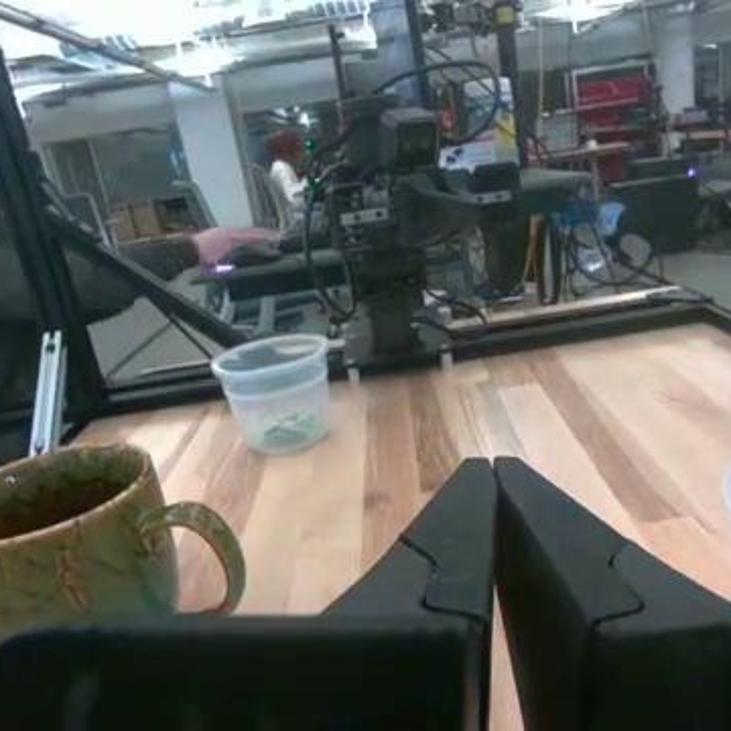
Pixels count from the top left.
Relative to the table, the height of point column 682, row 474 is 0 cm.
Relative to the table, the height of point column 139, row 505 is 11 cm.
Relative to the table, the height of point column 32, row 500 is 10 cm.
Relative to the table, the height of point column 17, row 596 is 9 cm.
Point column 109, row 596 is 7 cm above the table.
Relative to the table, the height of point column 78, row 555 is 10 cm.
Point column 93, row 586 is 8 cm above the table.
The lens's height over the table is 26 cm.
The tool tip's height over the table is 20 cm.
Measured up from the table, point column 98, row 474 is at 10 cm.
